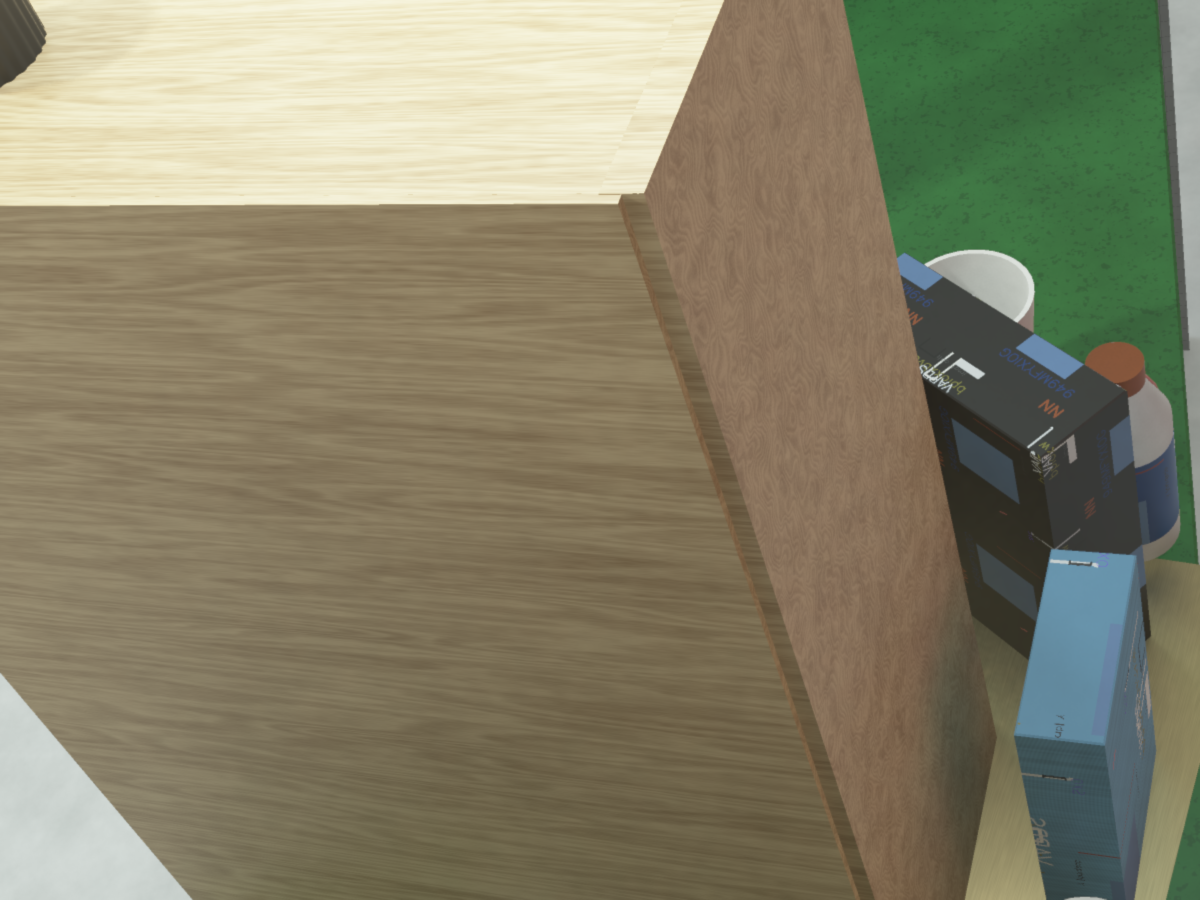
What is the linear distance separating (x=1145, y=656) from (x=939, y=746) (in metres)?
0.118

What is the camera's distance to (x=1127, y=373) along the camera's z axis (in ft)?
3.199

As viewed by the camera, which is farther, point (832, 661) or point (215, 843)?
point (215, 843)

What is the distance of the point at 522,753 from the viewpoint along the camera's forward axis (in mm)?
765

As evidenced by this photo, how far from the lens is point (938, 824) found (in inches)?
34.84

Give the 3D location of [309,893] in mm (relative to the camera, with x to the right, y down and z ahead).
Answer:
(-147, 224, 948)

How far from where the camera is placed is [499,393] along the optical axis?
0.587m

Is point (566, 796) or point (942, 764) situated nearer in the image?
point (566, 796)

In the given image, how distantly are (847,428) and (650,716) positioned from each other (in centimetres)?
13.2

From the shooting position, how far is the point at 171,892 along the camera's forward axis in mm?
1880

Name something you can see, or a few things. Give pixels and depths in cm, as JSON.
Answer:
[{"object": "box", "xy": [1088, 727], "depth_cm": 80.8}]

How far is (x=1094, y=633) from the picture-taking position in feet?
2.752

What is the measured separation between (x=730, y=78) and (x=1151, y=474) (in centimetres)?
52.7

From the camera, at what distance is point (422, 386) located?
1.956 ft

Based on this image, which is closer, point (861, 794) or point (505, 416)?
point (505, 416)

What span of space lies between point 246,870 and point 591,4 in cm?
54.1

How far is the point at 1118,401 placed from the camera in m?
0.887

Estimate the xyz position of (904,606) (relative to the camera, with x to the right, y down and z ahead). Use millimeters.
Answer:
(130, 67, 802)
